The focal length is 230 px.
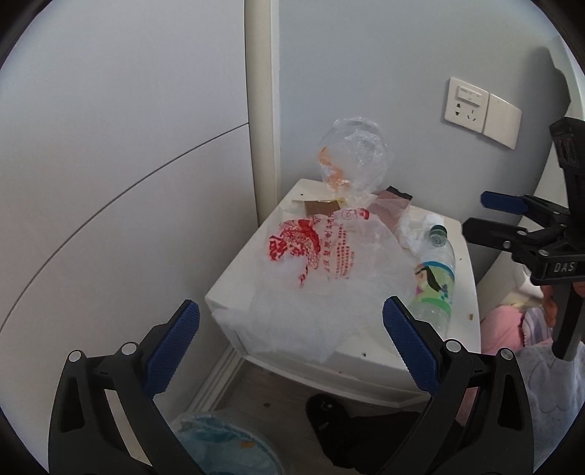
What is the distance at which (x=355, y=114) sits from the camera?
14.76 inches

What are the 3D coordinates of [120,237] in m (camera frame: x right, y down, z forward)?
(-0.219, -0.003, 0.228)

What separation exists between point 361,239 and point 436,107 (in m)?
0.297

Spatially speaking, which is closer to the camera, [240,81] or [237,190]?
[240,81]

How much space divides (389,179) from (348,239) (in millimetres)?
231

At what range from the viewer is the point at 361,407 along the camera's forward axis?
0.532 meters

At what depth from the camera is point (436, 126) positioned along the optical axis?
0.319m

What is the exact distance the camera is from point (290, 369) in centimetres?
38.6

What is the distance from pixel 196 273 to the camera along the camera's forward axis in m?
0.393

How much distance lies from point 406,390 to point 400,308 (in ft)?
0.988

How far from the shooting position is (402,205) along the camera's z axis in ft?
1.217

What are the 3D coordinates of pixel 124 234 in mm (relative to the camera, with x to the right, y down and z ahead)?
(-215, -7, 233)

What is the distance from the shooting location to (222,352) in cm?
56.5

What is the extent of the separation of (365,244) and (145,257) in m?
0.304

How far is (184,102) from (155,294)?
296 millimetres

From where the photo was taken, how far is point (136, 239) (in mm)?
254

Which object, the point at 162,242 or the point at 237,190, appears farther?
the point at 237,190

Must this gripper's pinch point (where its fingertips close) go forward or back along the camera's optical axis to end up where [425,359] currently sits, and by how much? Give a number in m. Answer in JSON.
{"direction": "back", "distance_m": 0.066}

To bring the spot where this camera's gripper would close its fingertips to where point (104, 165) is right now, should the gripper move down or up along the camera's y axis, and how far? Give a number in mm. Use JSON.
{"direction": "up", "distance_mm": 119}

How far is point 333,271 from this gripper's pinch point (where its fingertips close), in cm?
15.3

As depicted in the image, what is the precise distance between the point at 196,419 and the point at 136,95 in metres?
0.519

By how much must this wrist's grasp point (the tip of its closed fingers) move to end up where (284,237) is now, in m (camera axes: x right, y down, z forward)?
(-0.009, -0.037, 0.134)

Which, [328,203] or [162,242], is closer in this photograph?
[162,242]

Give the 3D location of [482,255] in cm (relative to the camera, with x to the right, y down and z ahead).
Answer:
(47.4, 3.9, 41.4)

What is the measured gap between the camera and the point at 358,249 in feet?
0.908
